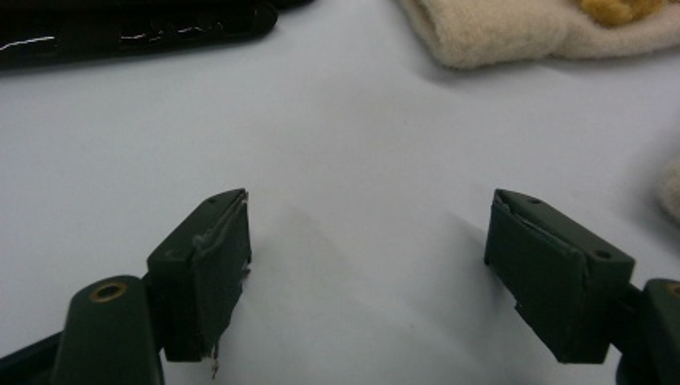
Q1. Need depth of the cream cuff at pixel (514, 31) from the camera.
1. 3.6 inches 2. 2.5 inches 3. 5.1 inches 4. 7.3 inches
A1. 3

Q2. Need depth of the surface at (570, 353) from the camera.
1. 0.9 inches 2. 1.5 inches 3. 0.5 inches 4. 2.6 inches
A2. 4

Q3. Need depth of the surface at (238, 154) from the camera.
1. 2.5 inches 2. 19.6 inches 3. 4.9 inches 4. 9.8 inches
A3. 3

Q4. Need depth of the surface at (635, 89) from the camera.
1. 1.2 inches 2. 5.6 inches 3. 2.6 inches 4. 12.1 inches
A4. 2

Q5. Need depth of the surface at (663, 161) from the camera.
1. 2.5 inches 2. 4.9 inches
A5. 2

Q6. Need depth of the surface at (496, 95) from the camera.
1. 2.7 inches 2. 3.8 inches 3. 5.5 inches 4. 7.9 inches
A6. 3

